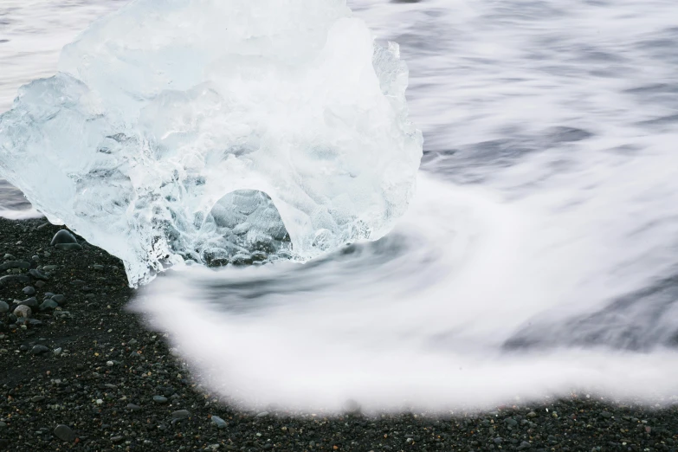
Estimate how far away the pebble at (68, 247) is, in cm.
349.4
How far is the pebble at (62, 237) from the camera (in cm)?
354.3
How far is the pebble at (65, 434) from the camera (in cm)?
227.5
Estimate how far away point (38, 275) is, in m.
3.18
